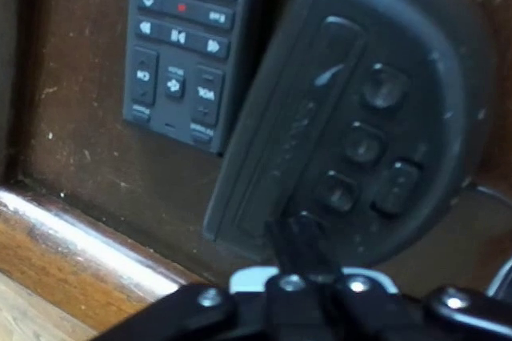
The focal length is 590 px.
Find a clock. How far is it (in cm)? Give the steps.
Location: (355, 112)
Opposite edges: (257, 73), (477, 164)
Span in the image = √((477 − 257)² + (164 − 73)²) = 238 px
True span ≈ 6.3 cm
Distance = focal length × true span / span in the image = 590 × 6.3 / 238 = 15.6 cm
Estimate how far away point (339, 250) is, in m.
0.168
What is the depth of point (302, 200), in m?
0.167
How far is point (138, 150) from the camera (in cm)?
23.9
